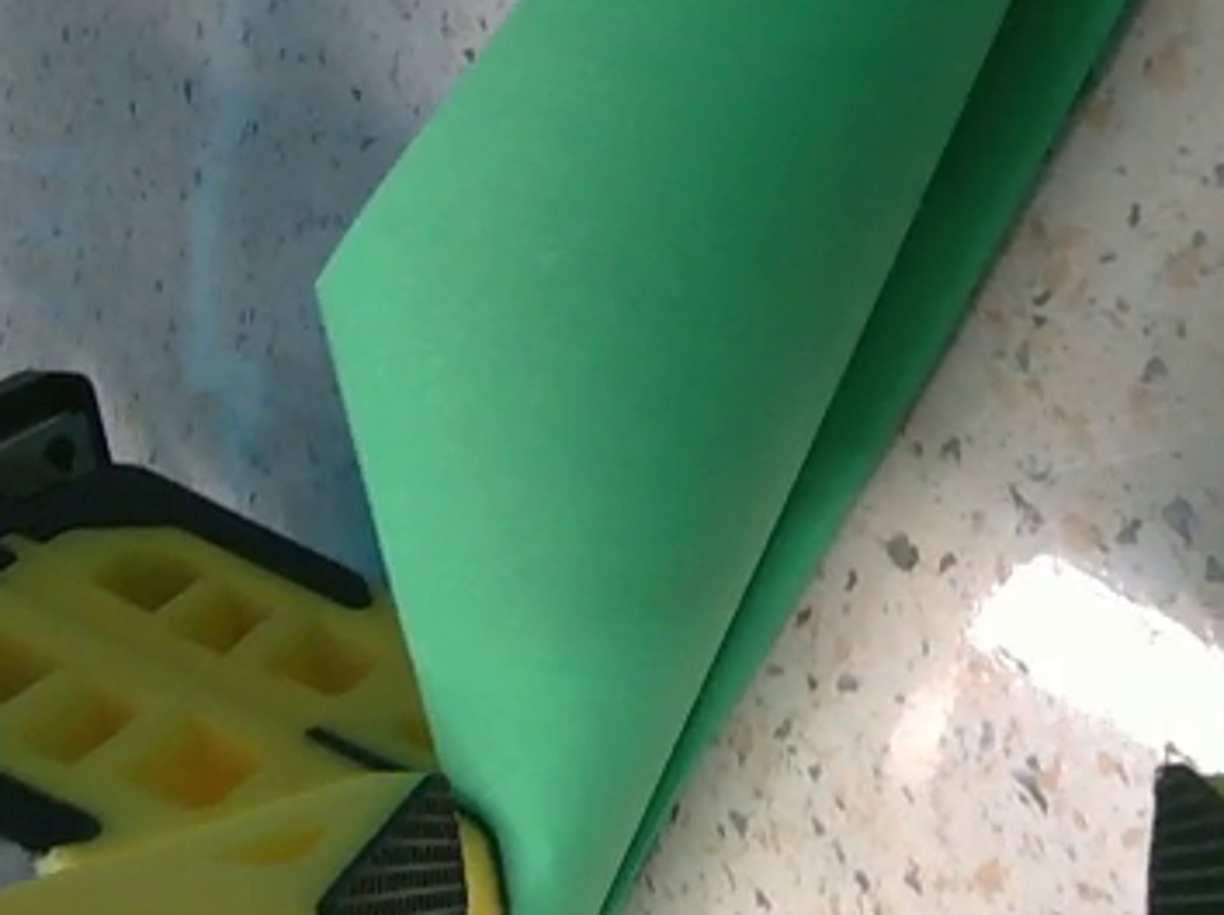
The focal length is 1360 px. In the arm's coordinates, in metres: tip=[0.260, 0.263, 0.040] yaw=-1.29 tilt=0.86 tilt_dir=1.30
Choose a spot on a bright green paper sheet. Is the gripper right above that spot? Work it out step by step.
Bright green paper sheet: at (650, 299)
Where the gripper would land: (1085, 723)
Gap right in the image ≈ -0.016 m
Gap up in the image ≈ 0.038 m
Image right, in the arm's axes = (cos(yaw), sin(yaw)) = (cos(-1.29), sin(-1.29)) = (0.277, -0.961)
Image up, in the arm's axes = (-sin(yaw), cos(yaw)) = (0.961, 0.277)
Move = gap right · image right + gap up · image up = -0.016 · (0.277, -0.961) + 0.038 · (0.961, 0.277) = (0.032, 0.026) m
Goal = tip + move = (0.260, 0.263) + (0.032, 0.026) = (0.292, 0.289) m
Distance to move = √(0.032² + 0.026²) = 0.041 m
Lined up (within 0.02 m)? 0.041 ≥ 0.02, so no
